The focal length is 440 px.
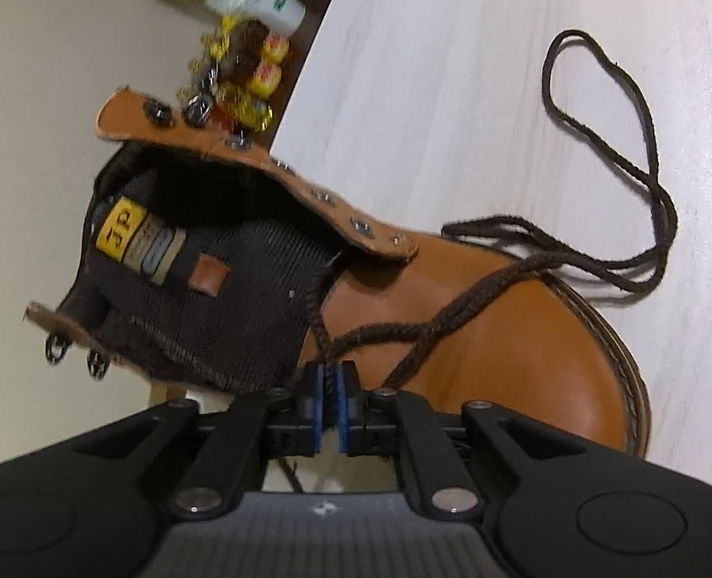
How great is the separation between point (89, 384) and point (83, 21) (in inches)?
59.64

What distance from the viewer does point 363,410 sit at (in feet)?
0.32

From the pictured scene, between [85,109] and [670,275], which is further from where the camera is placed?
[85,109]

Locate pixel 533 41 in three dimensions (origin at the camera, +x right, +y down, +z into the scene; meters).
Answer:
(0.122, -0.164, 0.241)

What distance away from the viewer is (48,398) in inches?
52.12

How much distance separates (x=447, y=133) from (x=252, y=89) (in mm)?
1678

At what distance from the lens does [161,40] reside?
1597 millimetres

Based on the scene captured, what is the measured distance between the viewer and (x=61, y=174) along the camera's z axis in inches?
53.01

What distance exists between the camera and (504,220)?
22.3 centimetres

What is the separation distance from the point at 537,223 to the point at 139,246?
0.668 feet

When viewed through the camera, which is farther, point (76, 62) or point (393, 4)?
point (76, 62)

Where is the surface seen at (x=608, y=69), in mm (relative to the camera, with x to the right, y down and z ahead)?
(152, -128, 204)

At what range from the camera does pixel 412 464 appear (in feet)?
0.22

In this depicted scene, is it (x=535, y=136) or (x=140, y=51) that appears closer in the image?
(x=535, y=136)

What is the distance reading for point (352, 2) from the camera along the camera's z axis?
0.39 metres

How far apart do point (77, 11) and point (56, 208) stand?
86.4 cm

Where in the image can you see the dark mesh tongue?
(231, 298)

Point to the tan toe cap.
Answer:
(500, 355)

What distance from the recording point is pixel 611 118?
7.87 inches
